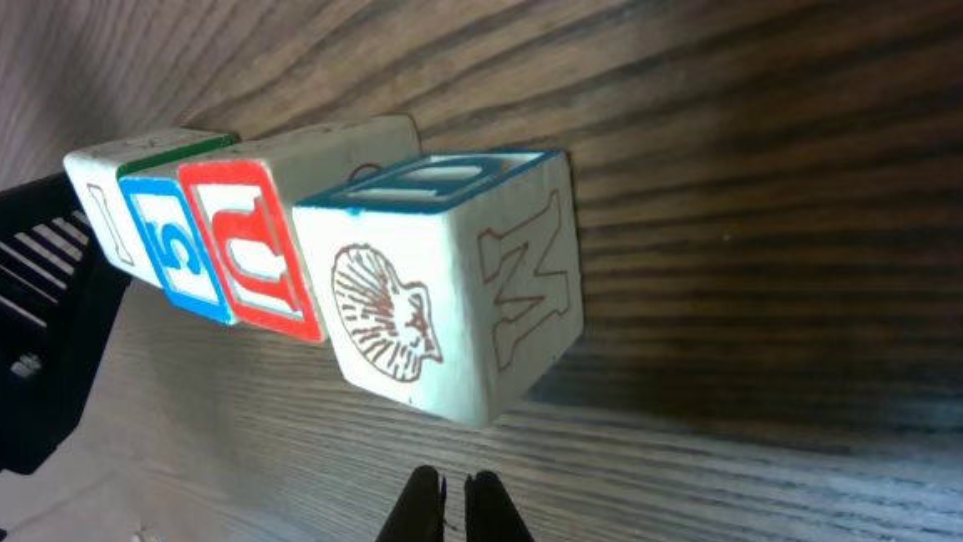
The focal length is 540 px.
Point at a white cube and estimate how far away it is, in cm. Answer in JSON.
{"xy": [438, 243], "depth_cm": 6.3}
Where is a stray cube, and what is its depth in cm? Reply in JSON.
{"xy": [112, 159], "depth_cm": 11.7}
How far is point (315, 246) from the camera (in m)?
0.076
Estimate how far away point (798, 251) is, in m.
0.066
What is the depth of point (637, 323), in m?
0.085
